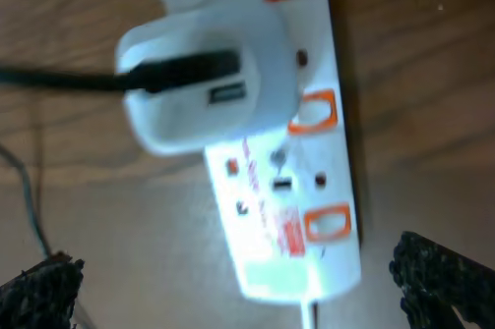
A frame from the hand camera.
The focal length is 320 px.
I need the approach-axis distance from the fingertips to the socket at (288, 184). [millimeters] 57 millimeters.
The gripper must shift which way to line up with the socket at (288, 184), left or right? Right.
